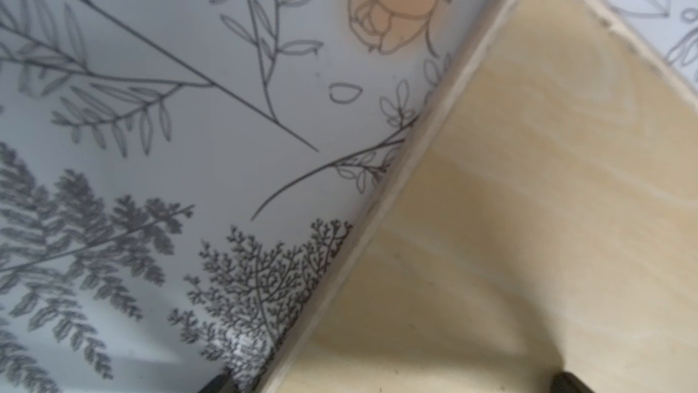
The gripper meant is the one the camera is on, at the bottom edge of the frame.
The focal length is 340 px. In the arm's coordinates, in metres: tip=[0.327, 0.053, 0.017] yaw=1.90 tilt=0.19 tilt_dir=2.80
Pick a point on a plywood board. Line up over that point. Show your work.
Plywood board: at (579, 231)
Spot straight below the gripper: (390, 387)
Gap right in the image ≈ 0.049 m
Gap up in the image ≈ 0.044 m
Image right, in the arm's axes = (cos(yaw), sin(yaw)) = (cos(1.90), sin(1.90)) = (-0.323, 0.946)
Image up, in the arm's axes = (-sin(yaw), cos(yaw)) = (-0.946, -0.323)
Move = gap right × image right + gap up × image up = 0.049 × (-0.323, 0.946) + 0.044 × (-0.946, -0.323) = (-0.057, 0.032) m
New position = tip + move = (0.327, 0.053) + (-0.057, 0.032) = (0.270, 0.085) m
Length of the move = √((-0.057)² + 0.032²) = 0.065 m
Lined up before moving (within 0.02 m)? 0.065 ≥ 0.02, so no
